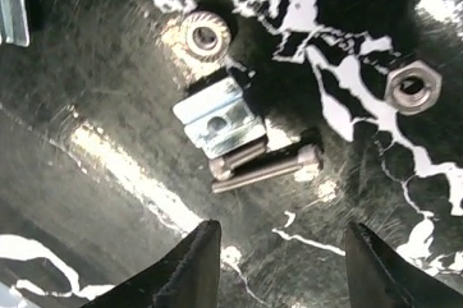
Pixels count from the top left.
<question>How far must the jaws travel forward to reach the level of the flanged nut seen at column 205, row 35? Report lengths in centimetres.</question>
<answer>3.1 cm.</answer>
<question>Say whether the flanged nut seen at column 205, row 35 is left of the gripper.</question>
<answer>Yes.</answer>
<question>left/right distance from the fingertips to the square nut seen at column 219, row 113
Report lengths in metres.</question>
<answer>Left: 0.017 m.</answer>
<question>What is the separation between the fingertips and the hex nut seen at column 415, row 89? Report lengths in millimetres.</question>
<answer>57 mm.</answer>
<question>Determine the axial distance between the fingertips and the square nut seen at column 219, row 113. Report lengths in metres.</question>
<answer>0.019 m.</answer>
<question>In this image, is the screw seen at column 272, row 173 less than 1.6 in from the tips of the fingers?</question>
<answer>Yes.</answer>
